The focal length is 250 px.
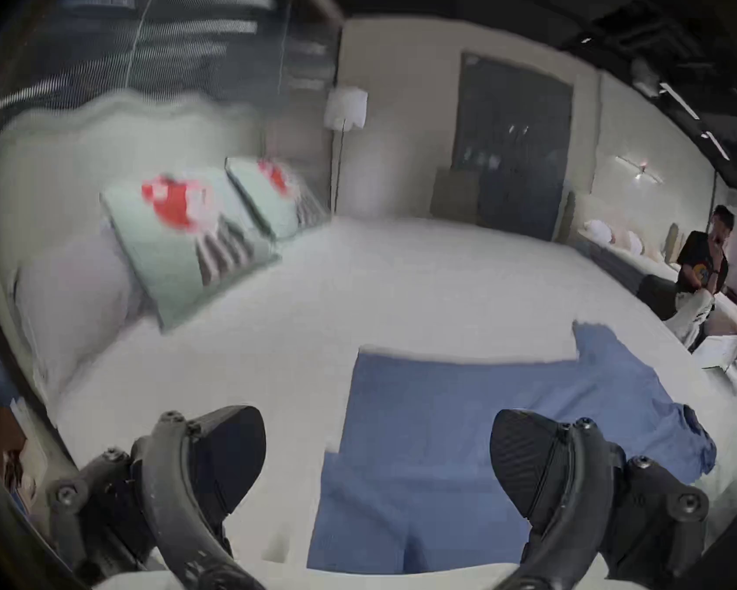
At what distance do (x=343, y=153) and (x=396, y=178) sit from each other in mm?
692

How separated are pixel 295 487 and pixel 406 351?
267 mm

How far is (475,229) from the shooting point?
1.242m

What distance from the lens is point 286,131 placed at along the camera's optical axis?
1566 millimetres

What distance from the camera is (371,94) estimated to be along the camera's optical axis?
7.156 ft

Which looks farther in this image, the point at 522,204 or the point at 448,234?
the point at 522,204

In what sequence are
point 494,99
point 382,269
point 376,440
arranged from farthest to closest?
point 494,99, point 382,269, point 376,440

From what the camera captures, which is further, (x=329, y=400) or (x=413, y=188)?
(x=413, y=188)

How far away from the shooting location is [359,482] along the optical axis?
21.3 cm

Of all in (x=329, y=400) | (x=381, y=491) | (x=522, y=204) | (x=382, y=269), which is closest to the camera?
(x=381, y=491)

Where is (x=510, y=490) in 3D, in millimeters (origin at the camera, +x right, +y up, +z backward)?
(56, -79, -68)

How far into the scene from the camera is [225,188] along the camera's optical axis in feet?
2.071

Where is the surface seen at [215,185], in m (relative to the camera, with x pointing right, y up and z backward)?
(-0.452, 0.321, -0.595)

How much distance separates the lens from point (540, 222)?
247.5 centimetres

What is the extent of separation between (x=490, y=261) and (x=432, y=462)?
748 mm

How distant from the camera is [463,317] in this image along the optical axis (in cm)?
49.5

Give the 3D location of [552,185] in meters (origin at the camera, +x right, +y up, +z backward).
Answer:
(2.174, 1.325, -2.221)

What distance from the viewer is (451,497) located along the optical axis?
0.191m

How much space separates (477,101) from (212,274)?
2982 millimetres

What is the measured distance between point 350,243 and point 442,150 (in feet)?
7.266

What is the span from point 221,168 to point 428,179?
2.286 metres

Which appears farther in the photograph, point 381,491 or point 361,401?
point 361,401

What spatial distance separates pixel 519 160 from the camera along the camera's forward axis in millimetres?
2205
